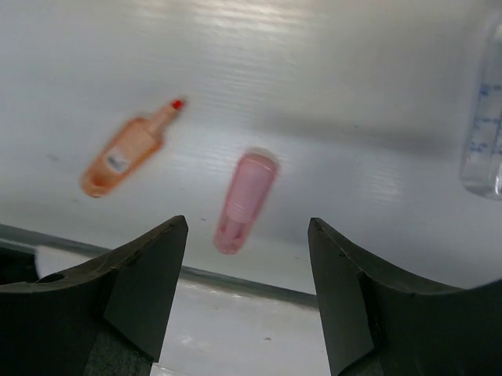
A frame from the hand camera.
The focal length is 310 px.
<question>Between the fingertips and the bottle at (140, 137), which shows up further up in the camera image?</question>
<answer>In the camera image, the bottle at (140, 137) appears further up.</answer>
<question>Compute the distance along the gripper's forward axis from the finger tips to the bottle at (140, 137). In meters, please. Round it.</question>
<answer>0.08 m.</answer>
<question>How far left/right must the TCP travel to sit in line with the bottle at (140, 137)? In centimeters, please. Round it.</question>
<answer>Approximately 8 cm left.</answer>
